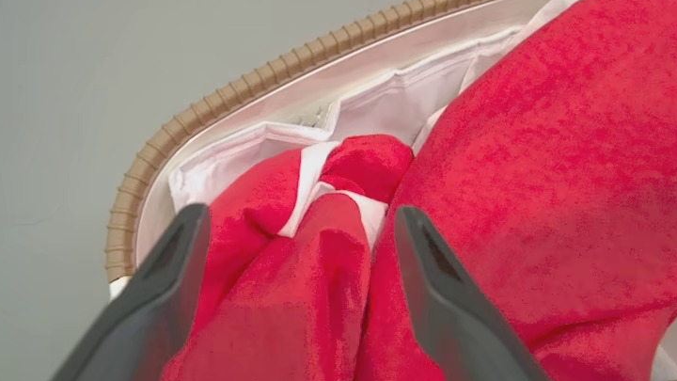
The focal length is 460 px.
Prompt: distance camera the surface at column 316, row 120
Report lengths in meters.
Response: 0.244

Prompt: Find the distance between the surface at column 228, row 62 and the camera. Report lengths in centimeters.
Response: 37.1

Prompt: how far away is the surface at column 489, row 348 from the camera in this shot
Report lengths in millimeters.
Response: 72

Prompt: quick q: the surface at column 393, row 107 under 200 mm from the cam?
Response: no

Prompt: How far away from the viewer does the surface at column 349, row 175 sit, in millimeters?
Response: 241

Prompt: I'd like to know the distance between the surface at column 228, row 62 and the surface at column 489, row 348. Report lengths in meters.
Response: 0.346

